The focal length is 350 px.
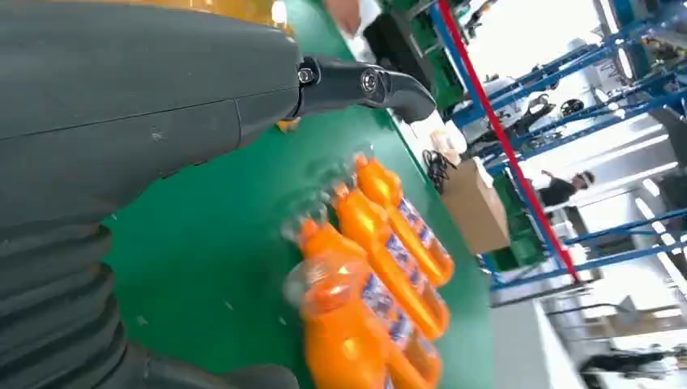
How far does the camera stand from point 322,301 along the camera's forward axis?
1.021ft

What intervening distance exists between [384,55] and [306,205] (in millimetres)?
596

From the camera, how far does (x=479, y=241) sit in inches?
36.49

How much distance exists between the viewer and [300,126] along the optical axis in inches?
20.04

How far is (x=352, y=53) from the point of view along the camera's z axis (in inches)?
31.27

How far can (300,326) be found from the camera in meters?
0.363

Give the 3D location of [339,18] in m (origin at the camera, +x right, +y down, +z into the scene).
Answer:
(-0.023, -0.419, 0.813)

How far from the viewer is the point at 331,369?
0.300m

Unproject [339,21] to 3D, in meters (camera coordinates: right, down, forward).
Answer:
(-0.023, -0.412, 0.815)

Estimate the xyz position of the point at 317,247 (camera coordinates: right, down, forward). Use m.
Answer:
(-0.034, 0.055, 0.371)

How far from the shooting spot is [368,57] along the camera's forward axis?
857 mm

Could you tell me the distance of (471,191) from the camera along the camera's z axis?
886 millimetres

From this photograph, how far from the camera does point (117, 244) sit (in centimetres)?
25.1
